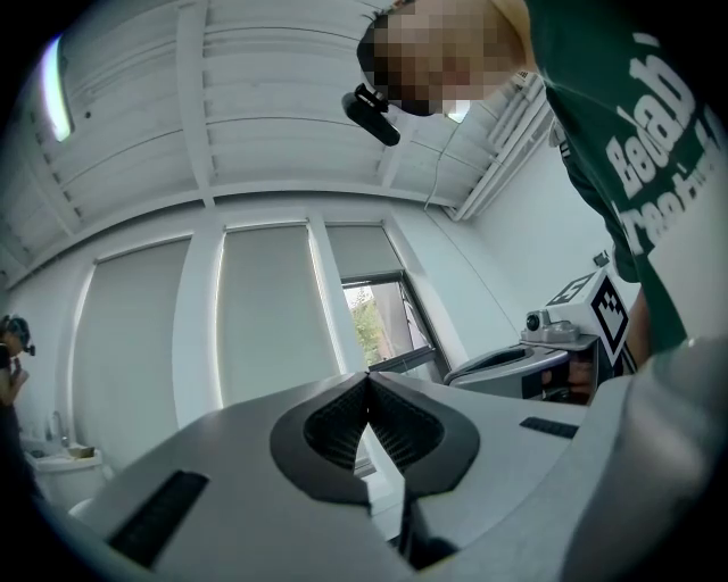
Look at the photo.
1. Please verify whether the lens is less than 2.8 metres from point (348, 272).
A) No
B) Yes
B)
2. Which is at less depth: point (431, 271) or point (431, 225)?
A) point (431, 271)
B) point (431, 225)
A)
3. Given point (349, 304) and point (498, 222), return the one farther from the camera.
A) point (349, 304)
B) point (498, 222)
B)
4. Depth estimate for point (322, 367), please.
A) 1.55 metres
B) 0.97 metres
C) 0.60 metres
B)
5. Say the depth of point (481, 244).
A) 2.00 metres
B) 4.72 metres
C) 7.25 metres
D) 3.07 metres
A)
